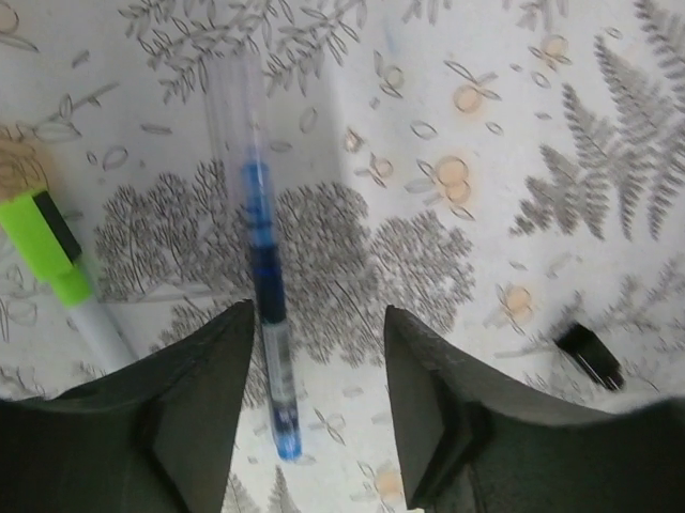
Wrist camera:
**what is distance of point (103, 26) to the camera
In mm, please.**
124 mm.

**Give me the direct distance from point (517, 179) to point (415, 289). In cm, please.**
5.3 cm.

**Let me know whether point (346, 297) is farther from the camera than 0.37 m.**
No.

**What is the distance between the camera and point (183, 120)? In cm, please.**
13.6 cm.

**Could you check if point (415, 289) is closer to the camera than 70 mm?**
No.

